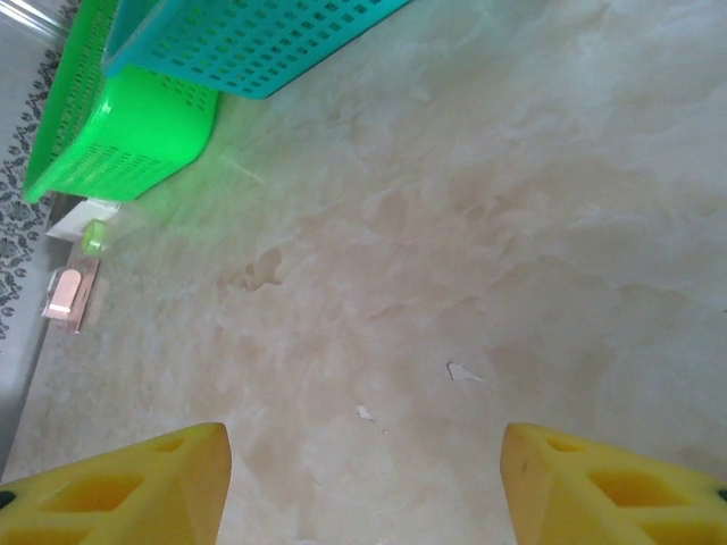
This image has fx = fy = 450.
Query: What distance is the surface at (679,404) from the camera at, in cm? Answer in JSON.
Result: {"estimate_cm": 12.7}
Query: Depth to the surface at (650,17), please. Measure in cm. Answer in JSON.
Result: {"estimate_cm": 16.4}
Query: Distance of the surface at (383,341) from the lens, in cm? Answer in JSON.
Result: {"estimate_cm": 20.8}
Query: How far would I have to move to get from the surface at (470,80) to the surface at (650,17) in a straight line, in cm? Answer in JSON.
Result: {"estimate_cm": 7.5}
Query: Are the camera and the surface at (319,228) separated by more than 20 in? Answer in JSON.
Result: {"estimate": false}
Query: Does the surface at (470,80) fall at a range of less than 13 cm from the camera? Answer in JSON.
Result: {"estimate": false}
